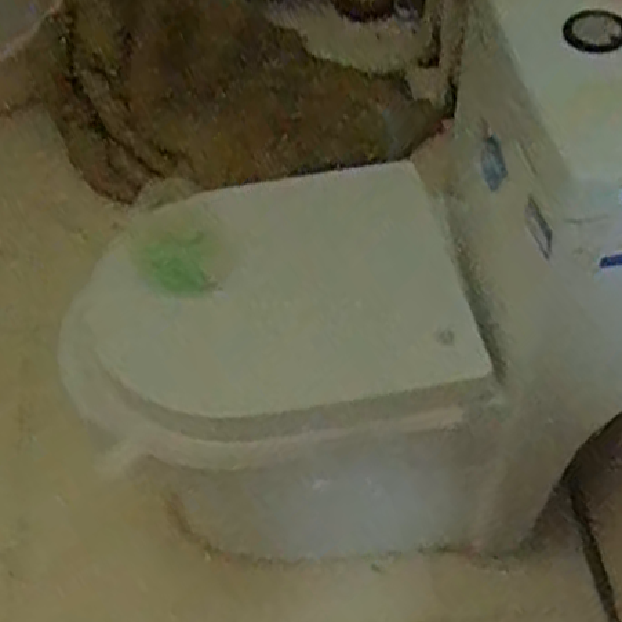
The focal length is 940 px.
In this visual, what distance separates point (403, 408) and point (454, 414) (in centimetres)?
6.4

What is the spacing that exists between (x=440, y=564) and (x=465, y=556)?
3.8cm

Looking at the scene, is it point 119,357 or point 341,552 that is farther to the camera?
point 341,552

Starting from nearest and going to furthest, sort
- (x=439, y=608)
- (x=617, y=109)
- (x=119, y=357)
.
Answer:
(x=617, y=109) → (x=119, y=357) → (x=439, y=608)

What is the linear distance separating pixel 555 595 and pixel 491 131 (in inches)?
24.97

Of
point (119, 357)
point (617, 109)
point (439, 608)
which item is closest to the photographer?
point (617, 109)

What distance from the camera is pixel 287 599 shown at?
1.359 m

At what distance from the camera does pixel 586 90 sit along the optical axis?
0.911 m

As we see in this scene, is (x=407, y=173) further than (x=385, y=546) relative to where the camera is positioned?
No

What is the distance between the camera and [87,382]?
1199 mm

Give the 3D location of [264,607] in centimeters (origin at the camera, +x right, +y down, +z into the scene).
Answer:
(-7.0, 44.0, 136.3)

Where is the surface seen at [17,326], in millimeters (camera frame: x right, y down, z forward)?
(-468, 25, 1495)

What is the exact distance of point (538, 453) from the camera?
4.052ft

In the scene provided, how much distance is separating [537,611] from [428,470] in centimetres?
24.0

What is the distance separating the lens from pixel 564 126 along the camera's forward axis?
0.931 m

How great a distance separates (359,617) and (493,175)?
2.319 ft

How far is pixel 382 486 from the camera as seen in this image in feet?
4.363

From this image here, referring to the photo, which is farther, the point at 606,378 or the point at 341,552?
the point at 341,552

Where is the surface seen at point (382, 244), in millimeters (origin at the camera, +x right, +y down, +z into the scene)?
(91, -84, 1202)

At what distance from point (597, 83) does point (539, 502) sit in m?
0.581

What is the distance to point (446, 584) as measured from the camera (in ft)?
4.307

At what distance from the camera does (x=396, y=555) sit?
133.6cm

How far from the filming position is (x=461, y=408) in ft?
3.429
